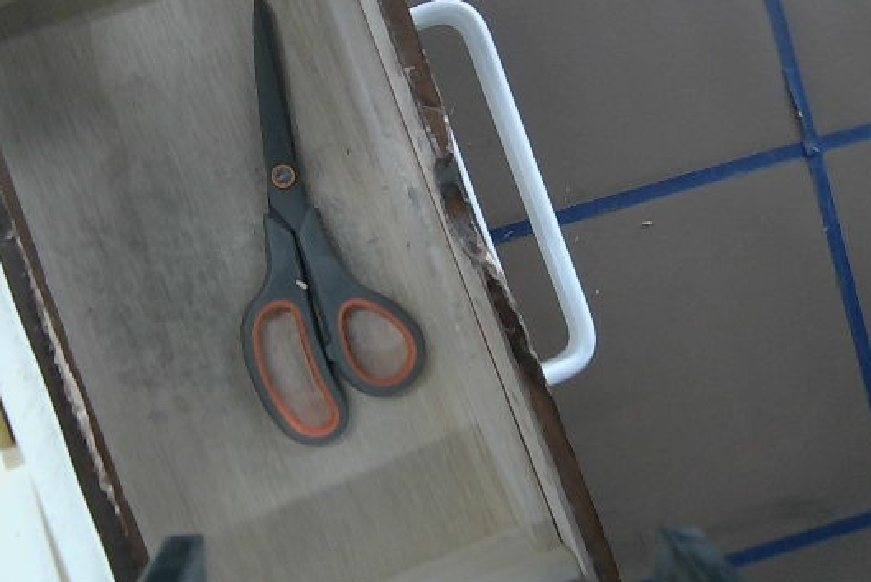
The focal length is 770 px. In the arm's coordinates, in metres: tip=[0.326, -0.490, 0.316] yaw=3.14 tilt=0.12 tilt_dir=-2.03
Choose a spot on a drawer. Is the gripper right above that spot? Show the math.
Drawer: at (89, 22)
Going straight down, the gripper lands at: (377, 407)
Gap right in the image ≈ -0.120 m
Gap up in the image ≈ 0.172 m
Image right, in the arm's axes = (cos(yaw), sin(yaw)) = (cos(3.14), sin(3.14)) = (-1.000, 0.002)
Image up, in the arm's axes = (-sin(yaw), cos(yaw)) = (-0.002, -1.000)
Move = gap right · image right + gap up · image up = -0.120 · (-1.000, 0.002) + 0.172 · (-0.002, -1.000) = (0.120, -0.172) m
Target = tip + move = (0.326, -0.490) + (0.120, -0.172) = (0.446, -0.662) m
Distance to move = √(0.120² + (-0.172)²) = 0.210 m
Lined up (within 0.02 m)? 0.210 ≥ 0.02, so no
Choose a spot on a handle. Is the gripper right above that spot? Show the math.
Handle: at (293, 381)
Going straight down, the gripper lands at: (377, 407)
Gap right in the image ≈ -0.037 m
Gap up in the image ≈ 0.014 m
Image right, in the arm's axes = (cos(yaw), sin(yaw)) = (cos(3.14), sin(3.14)) = (-1.000, 0.002)
Image up, in the arm's axes = (-sin(yaw), cos(yaw)) = (-0.002, -1.000)
Move = gap right · image right + gap up · image up = -0.037 · (-1.000, 0.002) + 0.014 · (-0.002, -1.000) = (0.037, -0.014) m
Target = tip + move = (0.326, -0.490) + (0.037, -0.014) = (0.363, -0.504) m
Distance to move = √(0.037² + (-0.014)²) = 0.040 m
Lined up (within 0.02 m)? 0.040 ≥ 0.02, so no
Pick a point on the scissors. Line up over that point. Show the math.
Scissors: at (312, 323)
Going straight down, the gripper lands at: (377, 407)
Gap right in the image ≈ -0.028 m
Gap up in the image ≈ 0.040 m
Image right, in the arm's axes = (cos(yaw), sin(yaw)) = (cos(3.14), sin(3.14)) = (-1.000, 0.002)
Image up, in the arm's axes = (-sin(yaw), cos(yaw)) = (-0.002, -1.000)
Move = gap right · image right + gap up · image up = -0.028 · (-1.000, 0.002) + 0.040 · (-0.002, -1.000) = (0.028, -0.040) m
Target = tip + move = (0.326, -0.490) + (0.028, -0.040) = (0.354, -0.530) m
Distance to move = √(0.028² + (-0.040)²) = 0.049 m
Already lined up (within 0.02 m)? 0.049 ≥ 0.02, so no
